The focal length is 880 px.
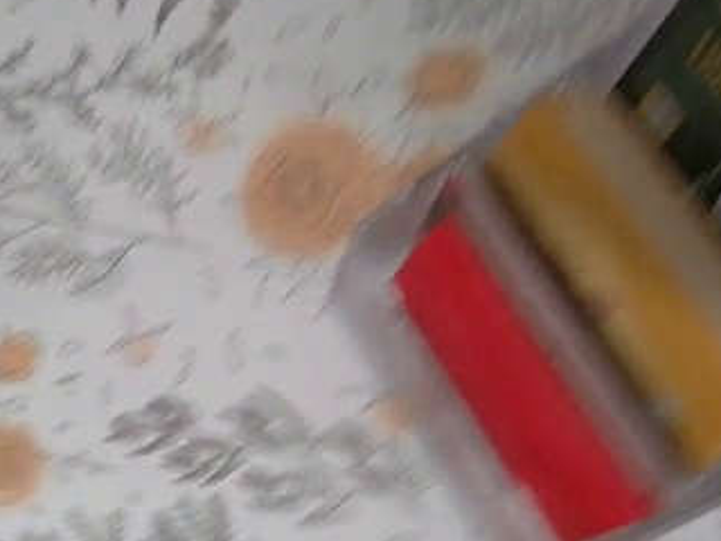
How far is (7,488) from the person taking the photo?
0.949ft

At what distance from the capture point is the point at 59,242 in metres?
0.304

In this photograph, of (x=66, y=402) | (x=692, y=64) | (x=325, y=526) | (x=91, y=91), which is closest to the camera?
(x=692, y=64)

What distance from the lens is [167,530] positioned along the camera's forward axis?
0.276 meters

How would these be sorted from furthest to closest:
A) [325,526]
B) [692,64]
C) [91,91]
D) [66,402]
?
[91,91], [66,402], [325,526], [692,64]

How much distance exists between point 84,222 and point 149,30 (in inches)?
2.86

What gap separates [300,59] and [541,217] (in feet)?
0.380

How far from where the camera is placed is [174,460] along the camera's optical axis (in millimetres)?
280

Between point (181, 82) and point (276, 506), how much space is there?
14.9 centimetres

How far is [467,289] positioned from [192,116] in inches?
5.05

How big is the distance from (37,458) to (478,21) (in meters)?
0.206

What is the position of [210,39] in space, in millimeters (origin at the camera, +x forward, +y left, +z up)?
(308, 53, 80)

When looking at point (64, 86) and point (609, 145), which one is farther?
point (64, 86)

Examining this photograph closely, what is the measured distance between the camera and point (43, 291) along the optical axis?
30.2 cm

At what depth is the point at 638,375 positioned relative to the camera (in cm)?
21.5

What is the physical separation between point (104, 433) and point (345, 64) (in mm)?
147

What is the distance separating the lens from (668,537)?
0.250 metres

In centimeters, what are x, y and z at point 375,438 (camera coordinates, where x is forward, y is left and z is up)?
(27.0, -0.4, -5.2)

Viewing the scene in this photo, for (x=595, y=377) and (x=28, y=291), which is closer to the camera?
(x=595, y=377)

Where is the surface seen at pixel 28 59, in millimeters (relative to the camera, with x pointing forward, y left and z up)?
(322, 125, 79)

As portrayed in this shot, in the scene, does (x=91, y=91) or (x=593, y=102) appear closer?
(x=593, y=102)

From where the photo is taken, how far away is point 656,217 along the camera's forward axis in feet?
0.675

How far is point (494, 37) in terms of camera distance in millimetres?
289
